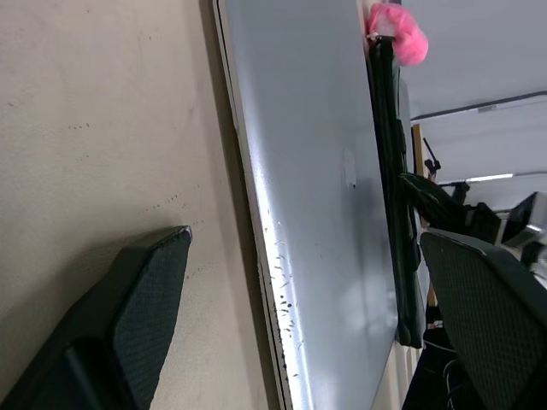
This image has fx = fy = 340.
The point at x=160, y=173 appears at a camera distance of 9 centimeters.
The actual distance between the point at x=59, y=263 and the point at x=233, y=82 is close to 7 centimeters.
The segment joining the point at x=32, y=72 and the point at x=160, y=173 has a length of 4 centimeters.
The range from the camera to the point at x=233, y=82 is 11 centimeters.
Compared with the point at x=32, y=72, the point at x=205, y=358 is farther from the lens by 3 centimeters.
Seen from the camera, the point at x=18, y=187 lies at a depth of 7 centimeters.
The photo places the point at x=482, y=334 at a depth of 7 centimeters.
